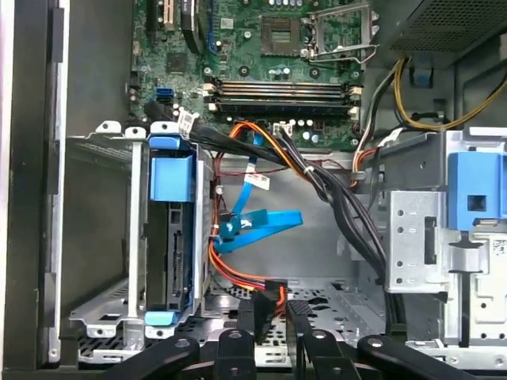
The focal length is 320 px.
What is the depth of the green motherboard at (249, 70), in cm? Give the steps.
True size ≈ 24.2 cm
Edges: (132, 66), (361, 75)
Size in pixels = √((361 - 132)² + (75 - 66)²) = 229 px
Distance from the camera = focal length × true size / size in pixels = 320 × 24.2 / 229 = 33.8 cm
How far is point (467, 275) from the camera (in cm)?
18.6
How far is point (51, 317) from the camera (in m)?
0.177
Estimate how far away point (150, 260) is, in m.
0.193
